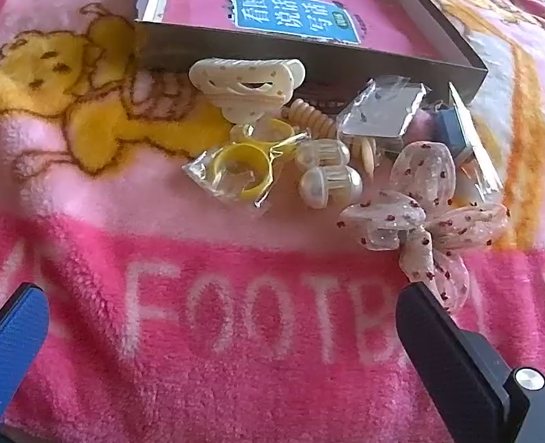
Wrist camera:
Input: If you measured from the camera, would pixel (308, 273) or pixel (104, 400) be closer?
Output: Pixel (104, 400).
Input: Quick one: depth of pixel (449, 207)?
Output: 248 millimeters.
Input: is the camera less than 80 millimeters away from pixel (137, 342)
Answer yes or no.
Output: No.
Input: What distance separates pixel (200, 119) from the camera?
Output: 275 millimeters.
Input: How far from the camera would you say pixel (117, 321) is?
Output: 193 millimeters.
